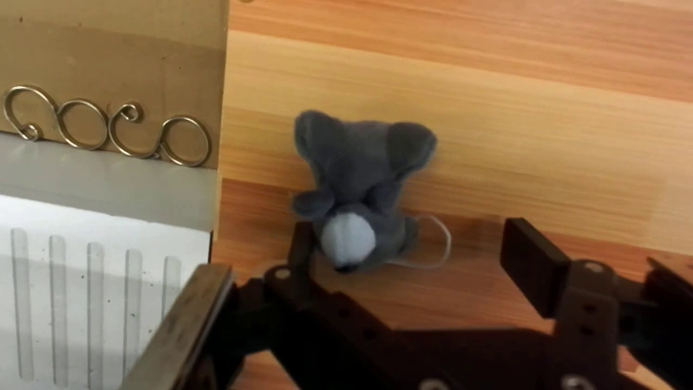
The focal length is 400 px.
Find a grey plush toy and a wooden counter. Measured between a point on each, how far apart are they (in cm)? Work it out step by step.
Grey plush toy: pixel (360, 163), depth ≈ 14.1 cm
Wooden counter: pixel (541, 135), depth ≈ 15.7 cm
Difference in the image plane ≈ 7.3 cm
Depth difference = 15.7 − 14.1 = 1.6 cm
Straight-line distance = √(difference in the image plane² + depth difference²) = √(7.3² + 1.6²) = 7.5 cm
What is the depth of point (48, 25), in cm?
26.2
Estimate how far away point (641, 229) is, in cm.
16.5
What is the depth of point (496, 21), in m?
0.147
